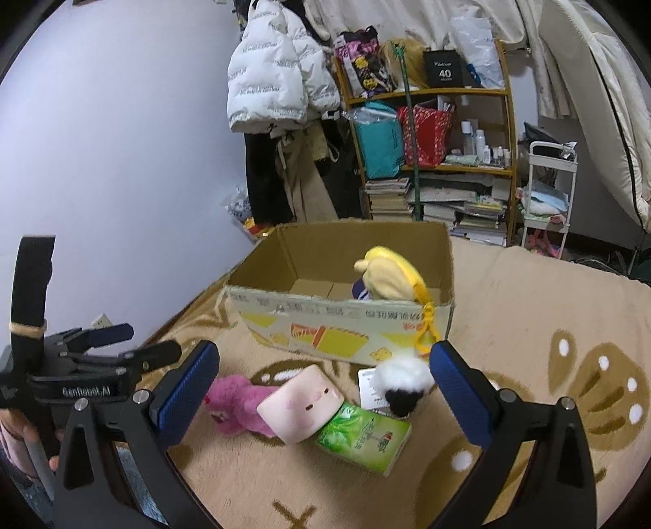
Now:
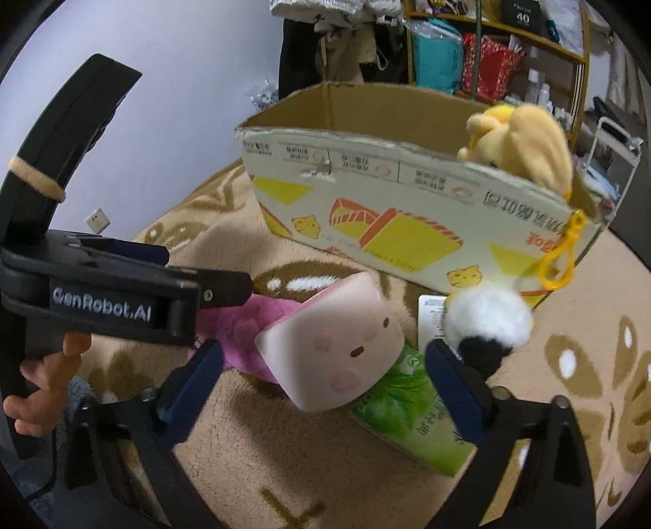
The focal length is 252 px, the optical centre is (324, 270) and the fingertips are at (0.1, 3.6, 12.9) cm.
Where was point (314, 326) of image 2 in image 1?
[284, 398]
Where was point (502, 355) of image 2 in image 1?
[411, 397]
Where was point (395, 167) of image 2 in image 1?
[315, 307]
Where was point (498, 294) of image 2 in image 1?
[399, 362]
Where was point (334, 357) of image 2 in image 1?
[296, 411]
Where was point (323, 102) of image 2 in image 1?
[279, 241]
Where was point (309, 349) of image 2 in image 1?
[282, 409]
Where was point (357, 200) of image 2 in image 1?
[302, 324]
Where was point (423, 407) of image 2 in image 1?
[356, 434]
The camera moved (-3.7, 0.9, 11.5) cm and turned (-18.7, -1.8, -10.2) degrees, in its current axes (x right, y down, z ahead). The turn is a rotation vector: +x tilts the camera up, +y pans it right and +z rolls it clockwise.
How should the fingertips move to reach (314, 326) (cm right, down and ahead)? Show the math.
In image 1: (284, 398)
Lens distortion: too large to triangulate
Depth by eye ≈ 11.2 cm
Right of the camera = (x - centre x) × depth / focal length = (314 - 324) × 11.2 / 252 = -0.4 cm
Down from the camera = (y - centre y) × depth / focal length = (326 - 270) × 11.2 / 252 = 2.5 cm
Offset = (right, down, depth) - fingertips = (-0.4, 2.5, 11.2) - (0.1, 3.6, 12.9) = (-0.5, -1.1, -1.7) cm
Between the fingers? maybe
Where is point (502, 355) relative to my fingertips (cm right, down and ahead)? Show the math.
In image 1: (411, 397)
Lens distortion: too large to triangulate
Depth by eye ≈ 12.1 cm
Right of the camera ≈ 11.0 cm
Down from the camera ≈ 5.3 cm
Offset = (right, down, depth) - fingertips = (11.0, 5.3, 12.1) - (0.1, 3.6, 12.9) = (10.9, 1.7, -0.8) cm
Between the fingers? no
